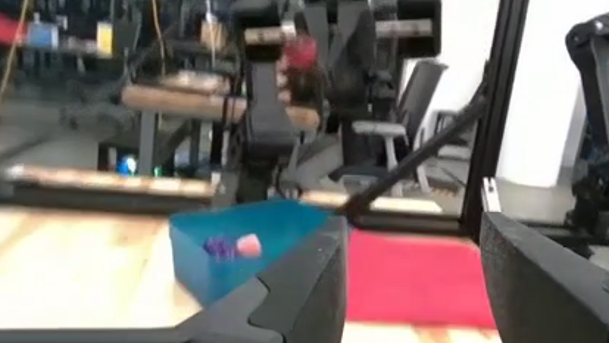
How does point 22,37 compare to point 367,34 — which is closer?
point 367,34

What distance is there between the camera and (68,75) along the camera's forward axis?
403.9 cm

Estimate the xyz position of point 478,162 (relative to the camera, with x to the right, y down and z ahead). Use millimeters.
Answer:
(286, -14, 752)

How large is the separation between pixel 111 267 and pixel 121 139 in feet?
6.92

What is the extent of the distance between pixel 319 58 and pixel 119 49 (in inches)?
140.16

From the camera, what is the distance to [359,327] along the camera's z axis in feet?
1.65

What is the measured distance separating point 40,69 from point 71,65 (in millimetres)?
245

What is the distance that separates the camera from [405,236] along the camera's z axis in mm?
752

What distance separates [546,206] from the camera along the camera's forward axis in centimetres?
367.1

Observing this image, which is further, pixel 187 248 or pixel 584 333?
pixel 187 248

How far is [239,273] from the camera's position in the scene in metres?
0.49

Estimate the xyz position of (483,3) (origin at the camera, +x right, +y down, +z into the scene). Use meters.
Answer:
(1.624, -1.526, 4.095)

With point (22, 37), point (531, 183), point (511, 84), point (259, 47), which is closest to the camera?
point (259, 47)

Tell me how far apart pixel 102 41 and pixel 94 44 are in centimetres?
11.6

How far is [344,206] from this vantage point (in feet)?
2.46

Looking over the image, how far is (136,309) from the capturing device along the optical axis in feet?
1.64

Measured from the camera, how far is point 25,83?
159.87 inches
